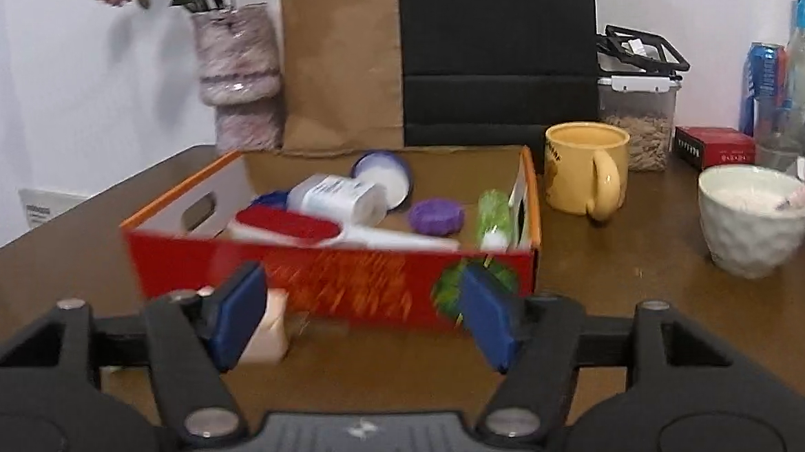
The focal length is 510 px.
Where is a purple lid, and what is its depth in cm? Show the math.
Position in the image: (434, 215)
Edges: (408, 217), (463, 217)
Size in the image = 463 - 408 = 55 px
Physical size ≈ 5.4 cm
Depth = focal length · physical size / size in the image = 510 · 5.4 / 55 = 50.1 cm
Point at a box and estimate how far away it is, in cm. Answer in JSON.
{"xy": [178, 246], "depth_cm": 37.5}
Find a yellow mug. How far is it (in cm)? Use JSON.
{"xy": [587, 153], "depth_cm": 47.8}
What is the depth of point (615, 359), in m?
0.085
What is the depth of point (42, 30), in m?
1.037
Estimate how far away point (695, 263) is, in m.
0.373
